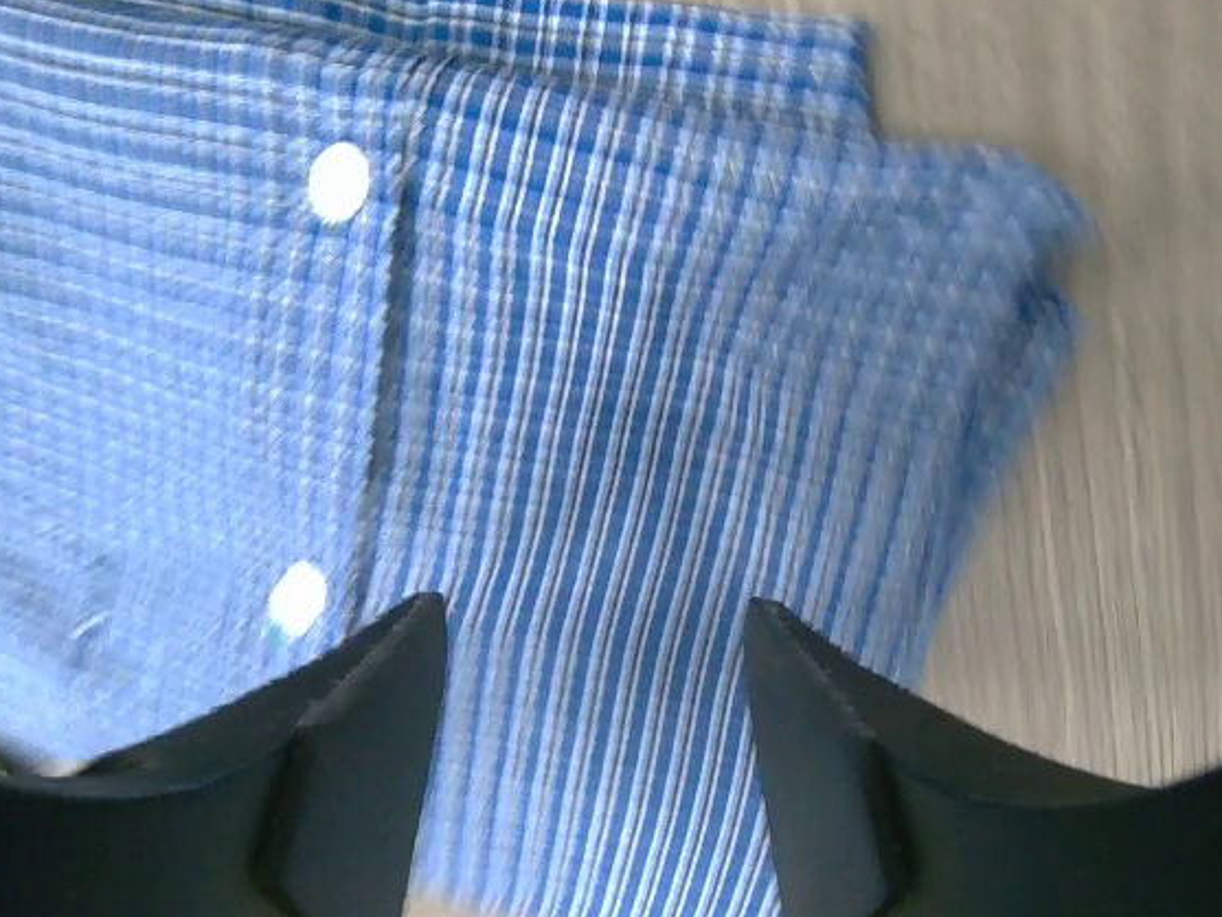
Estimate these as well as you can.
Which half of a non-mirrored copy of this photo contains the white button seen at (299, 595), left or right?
Left.
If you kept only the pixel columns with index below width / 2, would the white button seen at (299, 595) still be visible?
Yes.
